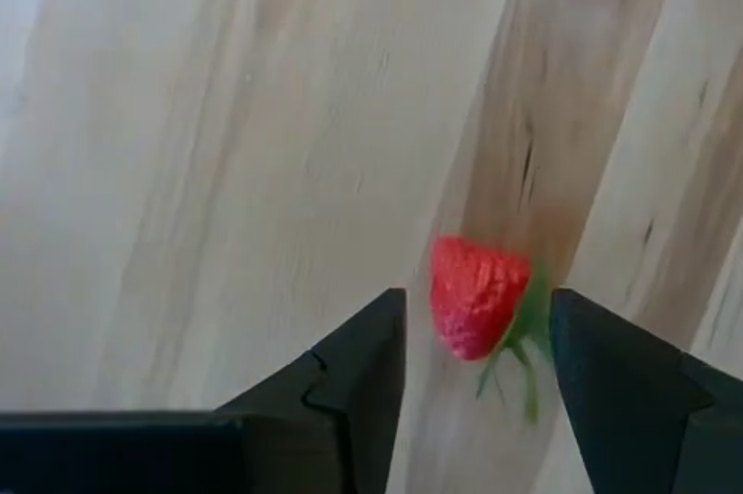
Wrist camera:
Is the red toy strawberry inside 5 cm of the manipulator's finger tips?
yes
